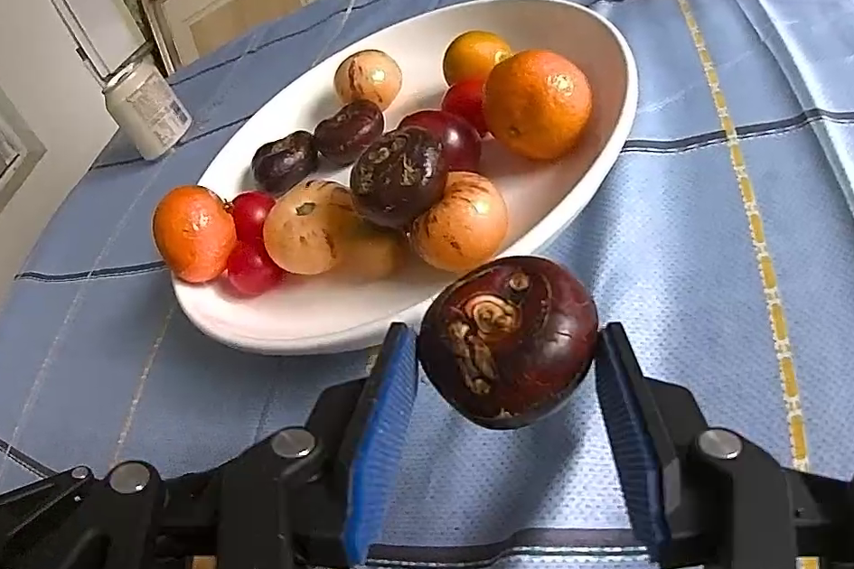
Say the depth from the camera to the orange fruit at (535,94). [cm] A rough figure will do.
22 cm.
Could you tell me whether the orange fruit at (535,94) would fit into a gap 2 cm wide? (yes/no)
No.
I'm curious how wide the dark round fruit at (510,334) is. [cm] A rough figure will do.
4 cm.
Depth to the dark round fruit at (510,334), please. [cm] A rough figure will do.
11 cm.
